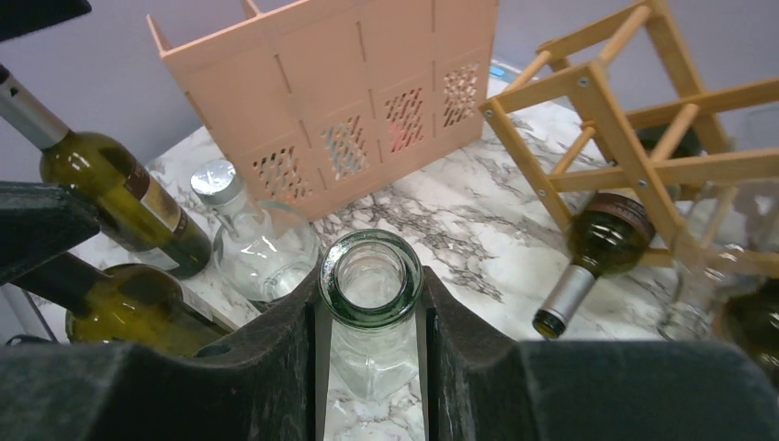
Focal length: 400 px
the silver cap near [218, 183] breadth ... 3 centimeters
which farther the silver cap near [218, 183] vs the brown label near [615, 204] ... the brown label
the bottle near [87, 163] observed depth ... 35 centimeters
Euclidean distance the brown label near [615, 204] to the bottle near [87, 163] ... 48 centimeters
